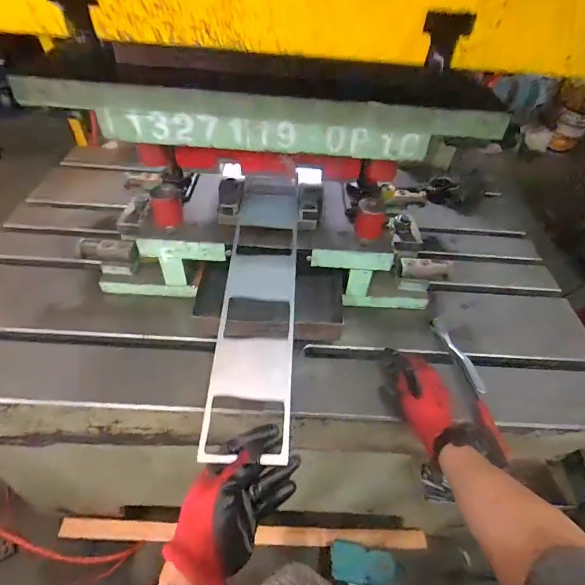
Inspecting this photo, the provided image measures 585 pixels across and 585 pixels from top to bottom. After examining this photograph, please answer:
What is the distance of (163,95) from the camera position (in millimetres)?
474

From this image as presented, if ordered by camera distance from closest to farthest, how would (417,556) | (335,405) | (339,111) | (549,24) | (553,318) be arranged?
(549,24) → (339,111) → (335,405) → (553,318) → (417,556)

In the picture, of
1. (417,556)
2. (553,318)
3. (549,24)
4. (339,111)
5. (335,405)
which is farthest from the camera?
(417,556)

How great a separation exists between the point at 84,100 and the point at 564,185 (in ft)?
2.926

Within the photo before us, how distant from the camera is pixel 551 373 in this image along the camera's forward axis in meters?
0.700

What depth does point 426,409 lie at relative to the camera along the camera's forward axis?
21.84 inches

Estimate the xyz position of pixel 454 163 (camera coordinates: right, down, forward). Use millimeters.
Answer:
(443, -352, 1012)

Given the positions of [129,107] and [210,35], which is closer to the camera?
[210,35]

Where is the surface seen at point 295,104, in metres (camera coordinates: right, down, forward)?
(0.004, -0.239, 0.475)

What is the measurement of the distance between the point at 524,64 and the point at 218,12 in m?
0.257

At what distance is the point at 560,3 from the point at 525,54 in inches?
1.46

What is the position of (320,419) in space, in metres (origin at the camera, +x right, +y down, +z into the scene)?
(0.047, 0.206, 0.627)

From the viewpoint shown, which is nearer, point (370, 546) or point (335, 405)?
point (335, 405)

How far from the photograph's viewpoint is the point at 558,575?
0.975 ft

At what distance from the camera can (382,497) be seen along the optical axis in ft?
4.125

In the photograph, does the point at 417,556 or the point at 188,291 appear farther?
the point at 417,556

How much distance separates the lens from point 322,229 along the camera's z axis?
2.251ft

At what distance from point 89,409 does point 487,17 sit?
70.3 cm

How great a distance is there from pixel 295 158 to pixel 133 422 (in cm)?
49.3

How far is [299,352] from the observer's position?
0.687 m

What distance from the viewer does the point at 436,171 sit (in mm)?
1010

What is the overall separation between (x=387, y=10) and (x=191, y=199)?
49.0cm

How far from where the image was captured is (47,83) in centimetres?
45.3
